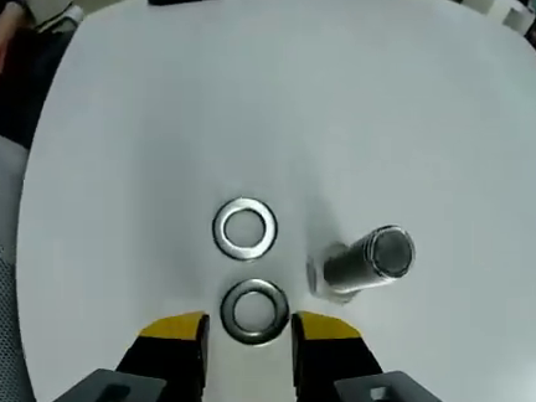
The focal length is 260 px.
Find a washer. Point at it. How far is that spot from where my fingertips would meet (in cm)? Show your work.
Where the fingertips would meet: pixel (260, 305), depth ≈ 12.8 cm
Washer: pixel (240, 205), depth ≈ 15.2 cm
Forward = object depth - fingertip depth = 15.2 - 12.8 = 2.4 cm
Right of the fingertips ≈ -1.0 cm
Down from the fingertips ≈ -5.1 cm
Total distance = √(forward² + right² + down²) = √(2.4² + (-1.0)² + (-5.1)²) = 5.7 cm
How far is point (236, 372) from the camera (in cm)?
11.7
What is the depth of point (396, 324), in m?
0.119
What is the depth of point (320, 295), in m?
0.131
